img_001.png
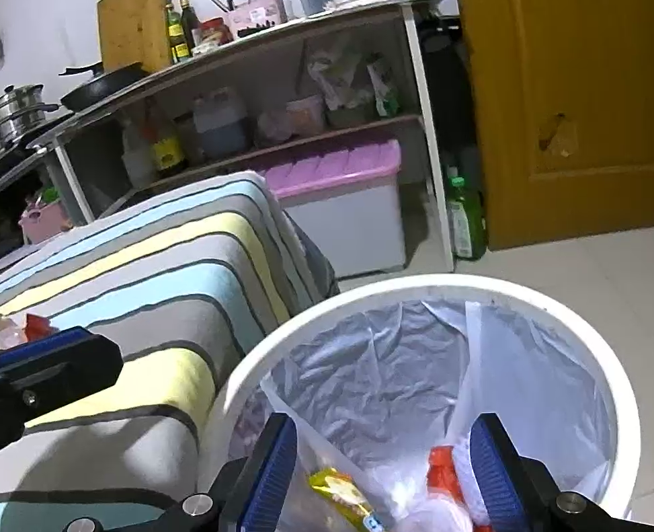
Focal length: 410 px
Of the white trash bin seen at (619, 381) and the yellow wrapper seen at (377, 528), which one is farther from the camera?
The yellow wrapper

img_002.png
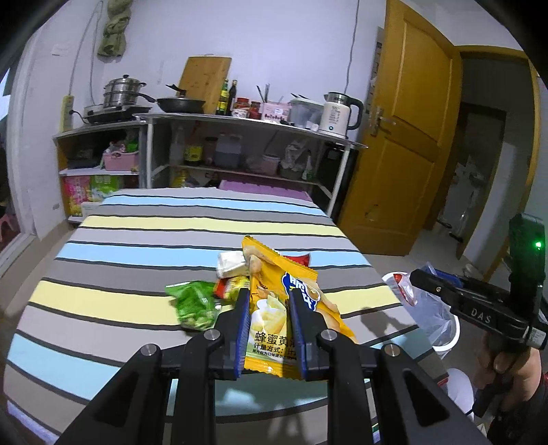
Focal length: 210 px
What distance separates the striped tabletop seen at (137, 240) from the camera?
12.0 in

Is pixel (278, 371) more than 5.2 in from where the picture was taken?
No

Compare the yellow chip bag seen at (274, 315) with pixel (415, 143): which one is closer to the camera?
The yellow chip bag seen at (274, 315)

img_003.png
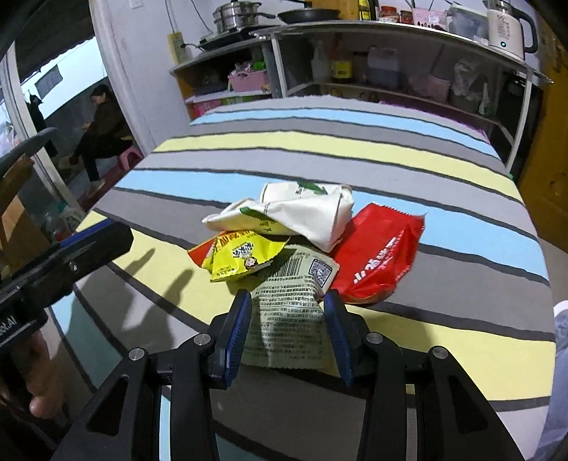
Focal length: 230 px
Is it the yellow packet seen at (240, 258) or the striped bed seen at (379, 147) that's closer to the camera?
The yellow packet

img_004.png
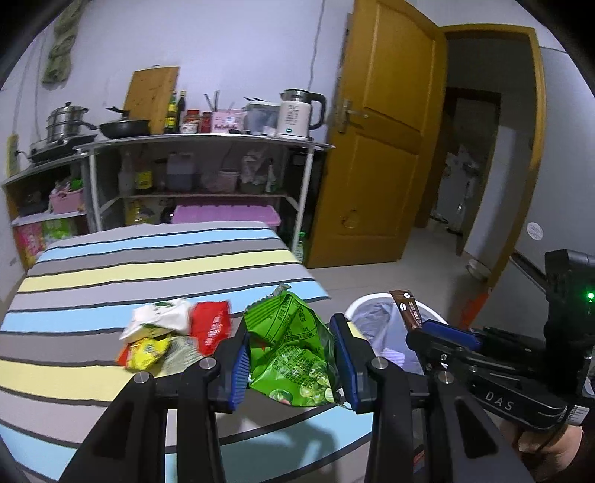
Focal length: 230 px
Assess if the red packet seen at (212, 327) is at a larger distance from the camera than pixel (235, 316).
No

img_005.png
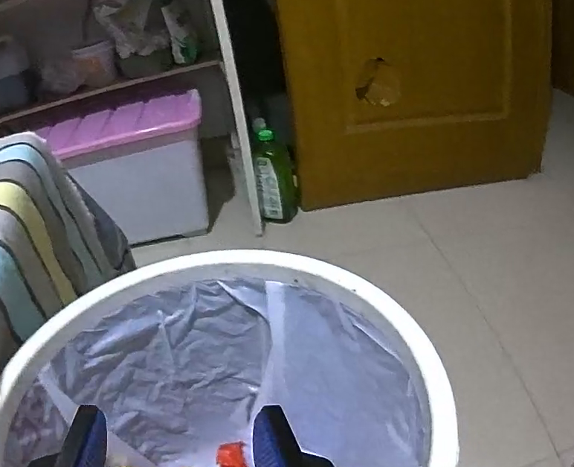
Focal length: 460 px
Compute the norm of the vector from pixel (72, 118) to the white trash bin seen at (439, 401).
46.5 in

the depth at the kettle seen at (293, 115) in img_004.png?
32.0 in

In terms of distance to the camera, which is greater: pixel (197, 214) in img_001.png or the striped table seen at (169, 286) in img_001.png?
Pixel (197, 214) in img_001.png

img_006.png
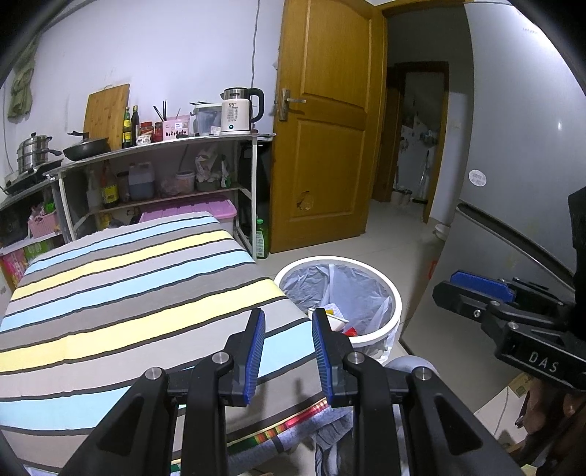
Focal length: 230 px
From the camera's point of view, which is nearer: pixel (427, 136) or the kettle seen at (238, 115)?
The kettle seen at (238, 115)

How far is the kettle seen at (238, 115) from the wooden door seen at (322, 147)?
21.9 in

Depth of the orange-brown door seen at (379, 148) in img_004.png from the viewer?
43.3 in

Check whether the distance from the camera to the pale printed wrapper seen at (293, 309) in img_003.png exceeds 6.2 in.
No

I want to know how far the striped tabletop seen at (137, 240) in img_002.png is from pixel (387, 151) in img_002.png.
50.7 in

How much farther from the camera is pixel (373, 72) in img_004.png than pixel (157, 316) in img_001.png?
22.4 in

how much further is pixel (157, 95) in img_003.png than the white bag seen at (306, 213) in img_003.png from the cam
34.5 in

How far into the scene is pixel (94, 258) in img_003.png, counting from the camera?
3.2 in

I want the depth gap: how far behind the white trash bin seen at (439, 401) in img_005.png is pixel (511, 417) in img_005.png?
19.4 in

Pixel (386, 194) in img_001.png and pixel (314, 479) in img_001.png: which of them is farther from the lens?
Pixel (386, 194) in img_001.png

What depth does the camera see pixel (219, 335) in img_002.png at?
3.0 in

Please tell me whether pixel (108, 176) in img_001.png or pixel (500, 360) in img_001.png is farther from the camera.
Pixel (108, 176) in img_001.png

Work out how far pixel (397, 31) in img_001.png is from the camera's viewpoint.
44.6 in

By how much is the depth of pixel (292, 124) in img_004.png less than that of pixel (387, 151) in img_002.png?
8.2 in

